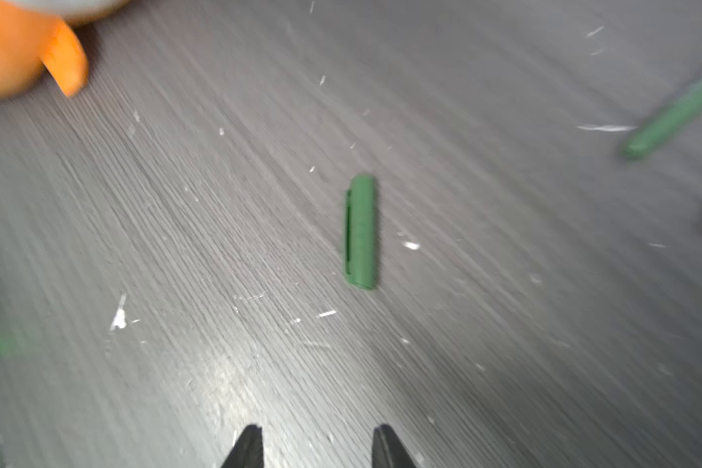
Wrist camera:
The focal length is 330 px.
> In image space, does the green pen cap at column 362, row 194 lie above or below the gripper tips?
Above.
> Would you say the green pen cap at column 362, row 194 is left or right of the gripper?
right
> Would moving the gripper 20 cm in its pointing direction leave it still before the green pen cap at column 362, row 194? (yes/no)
No.
